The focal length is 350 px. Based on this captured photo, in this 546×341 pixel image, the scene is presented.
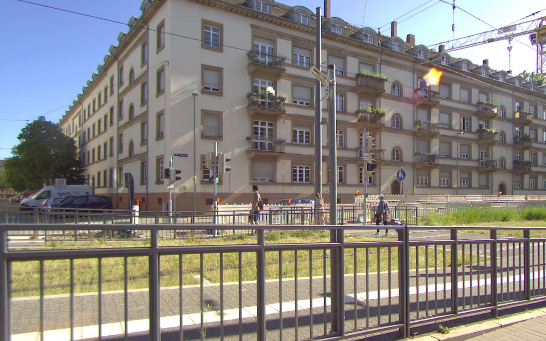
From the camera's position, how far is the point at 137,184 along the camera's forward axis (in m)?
29.9

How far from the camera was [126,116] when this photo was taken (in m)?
33.0

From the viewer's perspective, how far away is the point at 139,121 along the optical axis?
29.8 meters

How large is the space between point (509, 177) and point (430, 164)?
15.9 m

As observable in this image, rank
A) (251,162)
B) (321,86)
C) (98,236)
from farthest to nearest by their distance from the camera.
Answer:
(251,162), (98,236), (321,86)

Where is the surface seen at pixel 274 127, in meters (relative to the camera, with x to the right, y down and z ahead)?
(0.12, -3.29, 28.33)

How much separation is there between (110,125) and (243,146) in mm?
18923

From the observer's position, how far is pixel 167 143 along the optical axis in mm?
24474

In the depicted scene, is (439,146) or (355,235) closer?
(355,235)

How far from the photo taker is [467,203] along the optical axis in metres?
21.8

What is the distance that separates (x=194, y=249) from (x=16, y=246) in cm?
430

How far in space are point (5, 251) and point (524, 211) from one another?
26.1 metres

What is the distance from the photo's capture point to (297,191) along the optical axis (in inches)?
1146

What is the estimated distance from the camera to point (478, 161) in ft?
136

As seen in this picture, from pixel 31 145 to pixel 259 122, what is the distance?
119 ft

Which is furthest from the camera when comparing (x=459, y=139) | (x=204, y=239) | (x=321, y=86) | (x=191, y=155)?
(x=459, y=139)

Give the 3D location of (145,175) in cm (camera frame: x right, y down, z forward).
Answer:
(-1014, 38, 2814)

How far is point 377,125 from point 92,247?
94.0 ft

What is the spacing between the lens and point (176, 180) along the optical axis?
24512 millimetres

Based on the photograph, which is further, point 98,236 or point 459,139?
point 459,139

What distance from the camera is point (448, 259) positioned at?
727 centimetres

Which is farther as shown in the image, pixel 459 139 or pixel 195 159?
pixel 459 139

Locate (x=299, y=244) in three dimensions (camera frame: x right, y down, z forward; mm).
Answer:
(737, 1972, 9507)
